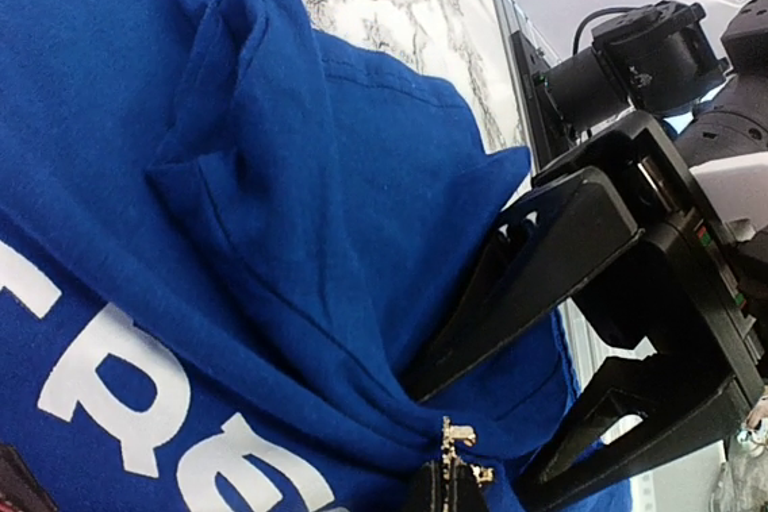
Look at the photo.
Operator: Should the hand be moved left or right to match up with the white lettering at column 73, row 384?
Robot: left
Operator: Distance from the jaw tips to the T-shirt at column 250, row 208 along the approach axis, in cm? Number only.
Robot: 2.2
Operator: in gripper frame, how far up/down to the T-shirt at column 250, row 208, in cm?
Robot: up 5.7
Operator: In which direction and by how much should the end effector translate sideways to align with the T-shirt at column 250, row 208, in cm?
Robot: left 4.1
